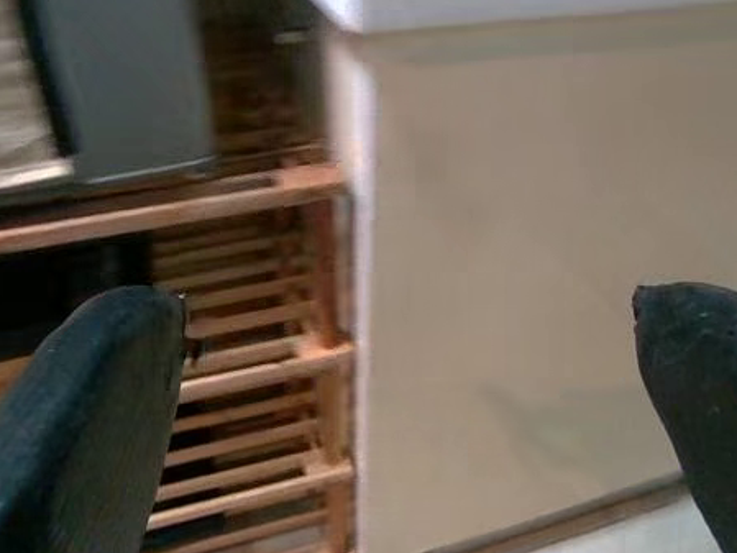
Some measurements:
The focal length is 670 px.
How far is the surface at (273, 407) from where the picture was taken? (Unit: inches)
29.9 inches

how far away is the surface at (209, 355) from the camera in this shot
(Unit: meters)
0.629 meters

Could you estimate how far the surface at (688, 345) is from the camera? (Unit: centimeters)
8.6 centimeters

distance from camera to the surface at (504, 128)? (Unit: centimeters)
47.0 centimeters

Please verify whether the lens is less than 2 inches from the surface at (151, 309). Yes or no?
No

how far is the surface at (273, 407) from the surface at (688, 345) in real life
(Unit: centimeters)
70.4 centimeters

